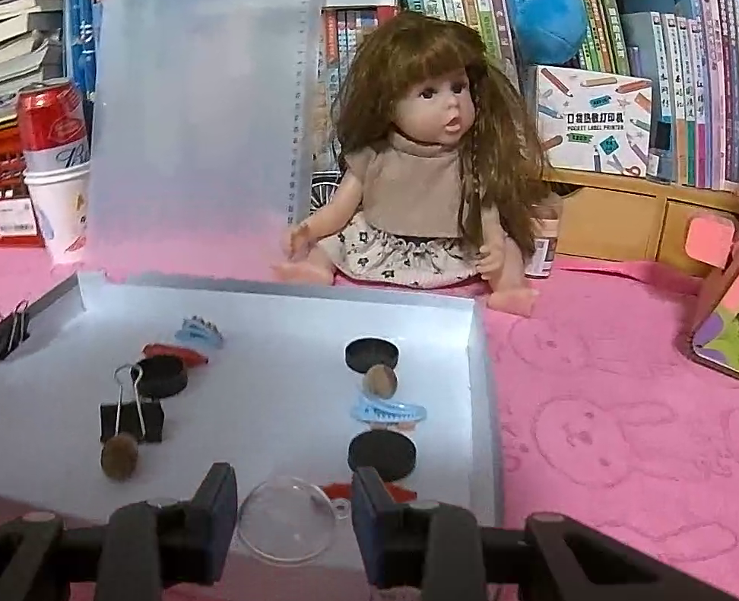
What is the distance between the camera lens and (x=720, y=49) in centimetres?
45.7

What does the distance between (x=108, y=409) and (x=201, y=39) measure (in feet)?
1.20

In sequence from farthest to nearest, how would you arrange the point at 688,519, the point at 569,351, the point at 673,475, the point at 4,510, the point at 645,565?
the point at 569,351 → the point at 673,475 → the point at 688,519 → the point at 4,510 → the point at 645,565

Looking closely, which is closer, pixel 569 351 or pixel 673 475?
pixel 673 475

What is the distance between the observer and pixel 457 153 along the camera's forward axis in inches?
17.56

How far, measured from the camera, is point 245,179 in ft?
1.59

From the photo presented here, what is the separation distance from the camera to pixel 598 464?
275 mm

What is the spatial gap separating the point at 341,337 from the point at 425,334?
0.06 metres

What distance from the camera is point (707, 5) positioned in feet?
1.42

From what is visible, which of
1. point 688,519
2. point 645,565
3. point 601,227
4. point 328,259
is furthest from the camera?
point 601,227

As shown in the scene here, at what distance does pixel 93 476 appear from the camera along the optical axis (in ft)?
0.80

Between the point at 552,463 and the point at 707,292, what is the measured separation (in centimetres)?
22.9

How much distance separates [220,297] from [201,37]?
26.7 cm

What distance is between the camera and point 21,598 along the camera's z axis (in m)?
0.05

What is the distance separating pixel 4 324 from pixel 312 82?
1.049ft

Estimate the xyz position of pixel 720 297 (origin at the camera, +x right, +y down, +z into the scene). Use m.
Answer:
(0.251, -0.007, 0.347)

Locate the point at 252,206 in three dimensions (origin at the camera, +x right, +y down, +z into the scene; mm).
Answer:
(-101, -83, 486)

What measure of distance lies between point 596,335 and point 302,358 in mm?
221

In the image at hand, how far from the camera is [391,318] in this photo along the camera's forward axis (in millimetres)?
377

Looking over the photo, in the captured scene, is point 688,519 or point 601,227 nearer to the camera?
point 688,519

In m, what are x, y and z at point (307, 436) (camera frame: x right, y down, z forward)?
(-0.031, 0.070, 0.285)

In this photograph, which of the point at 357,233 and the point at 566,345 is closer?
the point at 566,345

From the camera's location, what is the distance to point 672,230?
0.50 m
